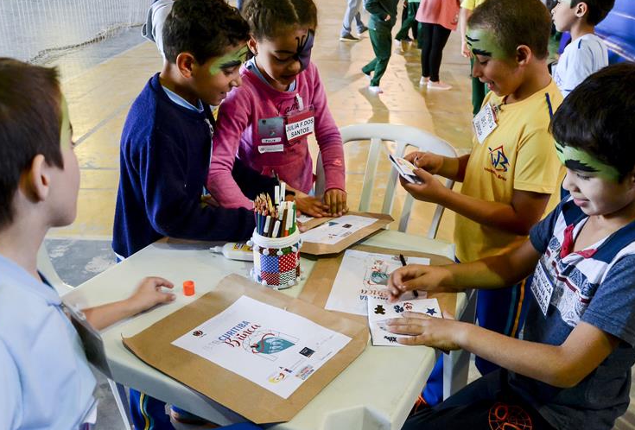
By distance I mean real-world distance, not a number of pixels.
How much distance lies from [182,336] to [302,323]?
0.23 meters

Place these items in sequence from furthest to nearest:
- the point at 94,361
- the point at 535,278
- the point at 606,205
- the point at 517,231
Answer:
1. the point at 517,231
2. the point at 535,278
3. the point at 606,205
4. the point at 94,361

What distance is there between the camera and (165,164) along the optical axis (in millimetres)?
1252

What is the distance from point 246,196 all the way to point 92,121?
331 cm

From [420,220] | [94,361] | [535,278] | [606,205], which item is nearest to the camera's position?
[94,361]

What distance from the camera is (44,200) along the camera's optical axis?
75 centimetres

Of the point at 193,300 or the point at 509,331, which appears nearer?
the point at 193,300

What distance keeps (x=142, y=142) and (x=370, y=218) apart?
2.11ft

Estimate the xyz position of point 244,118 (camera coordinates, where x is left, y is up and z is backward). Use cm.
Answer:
(21, 28, -156)

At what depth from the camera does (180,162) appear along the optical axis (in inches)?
50.8

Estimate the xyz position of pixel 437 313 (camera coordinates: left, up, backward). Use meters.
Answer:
(-0.25, -0.21, -1.12)

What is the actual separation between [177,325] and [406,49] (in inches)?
286

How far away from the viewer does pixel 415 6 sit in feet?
23.7

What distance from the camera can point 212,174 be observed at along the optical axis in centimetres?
147

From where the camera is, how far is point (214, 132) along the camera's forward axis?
153cm

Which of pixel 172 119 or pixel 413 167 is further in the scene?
pixel 413 167

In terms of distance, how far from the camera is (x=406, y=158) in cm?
175

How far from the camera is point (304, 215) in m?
1.54

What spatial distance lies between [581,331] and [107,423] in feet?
4.68

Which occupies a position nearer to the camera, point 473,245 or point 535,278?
point 535,278

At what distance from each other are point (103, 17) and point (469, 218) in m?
7.84

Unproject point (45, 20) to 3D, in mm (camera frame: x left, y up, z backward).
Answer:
(3753, 2686, -7411)

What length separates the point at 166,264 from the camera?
4.14ft
